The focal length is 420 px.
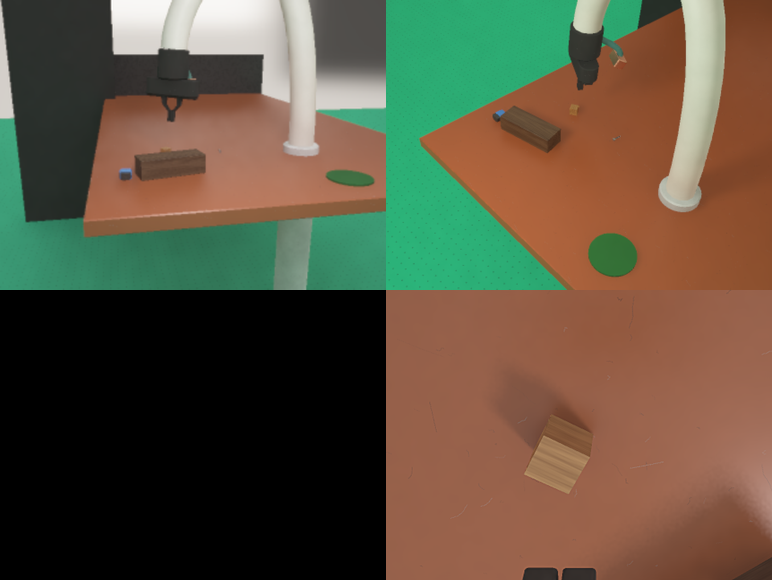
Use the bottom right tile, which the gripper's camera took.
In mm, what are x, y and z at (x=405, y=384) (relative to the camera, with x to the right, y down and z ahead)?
(-69, -21, 174)

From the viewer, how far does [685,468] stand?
0.179 metres

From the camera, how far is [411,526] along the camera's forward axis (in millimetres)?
208

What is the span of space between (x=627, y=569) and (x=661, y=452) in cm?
6.7

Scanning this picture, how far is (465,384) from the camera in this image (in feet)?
0.562

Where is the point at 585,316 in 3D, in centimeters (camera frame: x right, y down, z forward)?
(0.3, -4.3, 15.5)

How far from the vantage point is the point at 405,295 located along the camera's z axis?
15.8cm

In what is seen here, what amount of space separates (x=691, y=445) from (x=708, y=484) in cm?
2.1

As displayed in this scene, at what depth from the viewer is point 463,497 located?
197mm

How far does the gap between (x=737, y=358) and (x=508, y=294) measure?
8.7 cm

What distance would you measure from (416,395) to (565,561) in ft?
0.342

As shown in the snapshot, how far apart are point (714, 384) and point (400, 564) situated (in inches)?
6.94

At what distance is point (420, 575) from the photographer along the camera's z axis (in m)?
0.222

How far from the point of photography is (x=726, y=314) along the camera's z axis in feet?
0.490

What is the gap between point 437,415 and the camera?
179 millimetres

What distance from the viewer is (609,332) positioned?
157 millimetres

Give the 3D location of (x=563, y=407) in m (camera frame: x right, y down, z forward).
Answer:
(-0.006, -0.011, 0.172)
